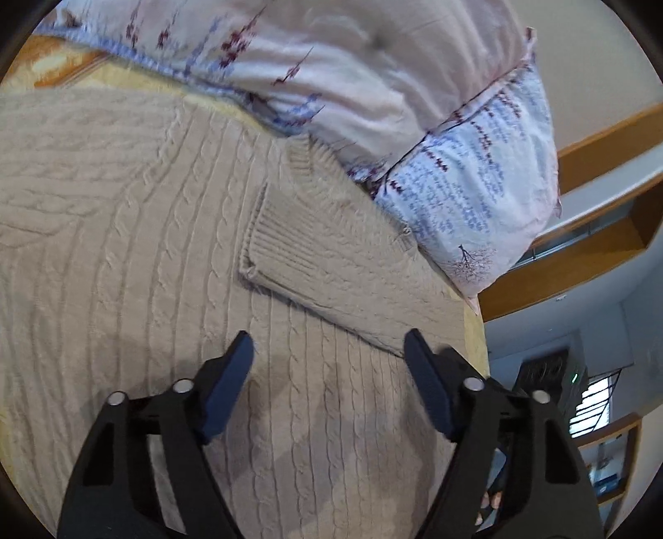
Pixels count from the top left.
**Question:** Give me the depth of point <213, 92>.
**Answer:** 17 centimetres

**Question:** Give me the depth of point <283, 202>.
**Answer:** 19 centimetres

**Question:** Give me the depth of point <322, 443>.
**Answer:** 14 centimetres

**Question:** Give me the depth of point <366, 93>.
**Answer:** 20 centimetres

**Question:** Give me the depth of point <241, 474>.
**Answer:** 9 centimetres

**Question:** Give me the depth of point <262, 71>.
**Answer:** 16 centimetres

